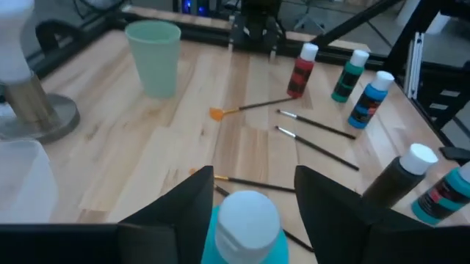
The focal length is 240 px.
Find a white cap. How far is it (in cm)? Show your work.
Location: (420, 158)
Endpoints: (406, 170), (429, 148)
Size in pixels = √((429 - 406)² + (170 - 148)²) = 32 px
Actual size ≈ 3.3 cm
Distance = focal length · actual size / size in pixels = 240 · 3.3 / 32 = 24.8 cm
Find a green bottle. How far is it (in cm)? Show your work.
Location: (353, 70)
Endpoints: (337, 101), (362, 51)
Size in pixels = √((362 - 337)² + (101 - 51)²) = 56 px
Actual size ≈ 10.3 cm
Distance = focal length · actual size / size in pixels = 240 · 10.3 / 56 = 44.1 cm
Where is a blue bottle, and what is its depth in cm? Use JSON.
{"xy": [446, 197], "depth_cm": 27.0}
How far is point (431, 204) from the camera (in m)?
0.285
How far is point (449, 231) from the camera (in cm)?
3.9
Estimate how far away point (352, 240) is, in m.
0.063
